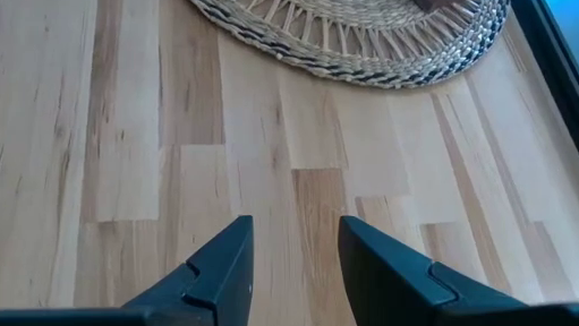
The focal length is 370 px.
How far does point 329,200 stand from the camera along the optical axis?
9.97 inches

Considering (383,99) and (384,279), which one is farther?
(383,99)

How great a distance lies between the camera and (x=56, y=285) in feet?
0.611

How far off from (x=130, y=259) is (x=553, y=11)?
449 mm

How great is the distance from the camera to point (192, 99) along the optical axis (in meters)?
0.253

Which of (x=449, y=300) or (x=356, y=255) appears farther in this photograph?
(x=356, y=255)

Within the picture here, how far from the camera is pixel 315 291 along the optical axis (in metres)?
0.226

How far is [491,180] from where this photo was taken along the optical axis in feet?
0.990

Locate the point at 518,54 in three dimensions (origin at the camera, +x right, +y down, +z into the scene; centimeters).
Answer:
(22.5, -10.6, 37.5)

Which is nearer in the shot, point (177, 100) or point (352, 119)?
point (177, 100)

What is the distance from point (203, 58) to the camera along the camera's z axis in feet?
0.883

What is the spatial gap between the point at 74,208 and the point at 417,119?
0.842 ft

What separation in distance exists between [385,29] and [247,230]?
0.948ft

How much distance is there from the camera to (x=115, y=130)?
22.8 cm

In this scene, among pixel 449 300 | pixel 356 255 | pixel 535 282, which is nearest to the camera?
pixel 449 300

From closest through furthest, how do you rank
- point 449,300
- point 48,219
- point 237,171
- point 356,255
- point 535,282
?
point 449,300 < point 356,255 < point 48,219 < point 237,171 < point 535,282

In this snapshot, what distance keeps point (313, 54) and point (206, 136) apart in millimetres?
111

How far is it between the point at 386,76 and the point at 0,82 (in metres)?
0.275

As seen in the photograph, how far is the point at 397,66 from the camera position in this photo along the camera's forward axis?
0.314 m

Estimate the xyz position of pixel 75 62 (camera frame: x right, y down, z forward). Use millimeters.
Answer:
(-144, -68, 238)

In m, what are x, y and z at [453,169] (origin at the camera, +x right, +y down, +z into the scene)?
(0.128, 0.005, 0.295)

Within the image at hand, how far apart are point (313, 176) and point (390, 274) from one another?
0.184m

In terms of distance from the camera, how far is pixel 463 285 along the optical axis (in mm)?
67
